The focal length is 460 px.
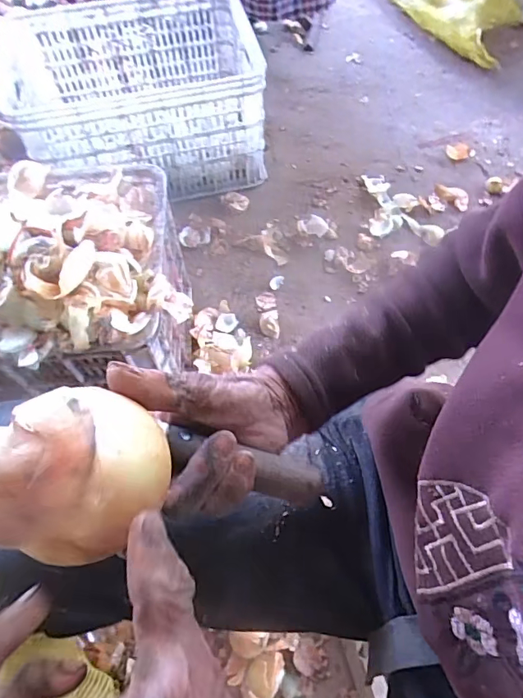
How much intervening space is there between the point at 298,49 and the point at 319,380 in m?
1.64

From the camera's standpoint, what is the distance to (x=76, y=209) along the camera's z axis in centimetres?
70.3

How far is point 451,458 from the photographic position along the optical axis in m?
0.23

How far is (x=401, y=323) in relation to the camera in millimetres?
315

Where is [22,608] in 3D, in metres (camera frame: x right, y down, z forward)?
(-0.095, 0.103, 0.188)

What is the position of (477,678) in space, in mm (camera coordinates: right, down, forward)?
(114, 174, 242)

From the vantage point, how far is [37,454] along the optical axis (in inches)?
6.64

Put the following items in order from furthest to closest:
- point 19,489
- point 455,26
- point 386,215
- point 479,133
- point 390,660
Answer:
point 455,26, point 479,133, point 386,215, point 390,660, point 19,489

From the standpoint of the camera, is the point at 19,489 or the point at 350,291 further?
the point at 350,291

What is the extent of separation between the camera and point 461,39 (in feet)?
4.74

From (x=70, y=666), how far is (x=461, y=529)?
7.37 inches

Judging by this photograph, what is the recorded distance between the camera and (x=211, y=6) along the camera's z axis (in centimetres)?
118.9

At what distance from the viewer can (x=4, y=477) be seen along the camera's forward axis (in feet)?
0.54

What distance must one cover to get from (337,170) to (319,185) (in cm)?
7.9

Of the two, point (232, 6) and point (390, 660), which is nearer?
point (390, 660)

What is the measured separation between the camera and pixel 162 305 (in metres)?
0.64

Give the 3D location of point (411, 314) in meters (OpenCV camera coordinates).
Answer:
(0.112, -0.025, 0.339)

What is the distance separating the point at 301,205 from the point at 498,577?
1012 millimetres

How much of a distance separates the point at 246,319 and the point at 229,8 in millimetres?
848

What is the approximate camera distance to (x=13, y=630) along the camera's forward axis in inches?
7.18

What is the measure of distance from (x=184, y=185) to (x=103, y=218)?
0.52 m

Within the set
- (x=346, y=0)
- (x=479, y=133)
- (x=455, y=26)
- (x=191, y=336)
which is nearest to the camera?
(x=191, y=336)

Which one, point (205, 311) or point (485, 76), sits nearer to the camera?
point (205, 311)
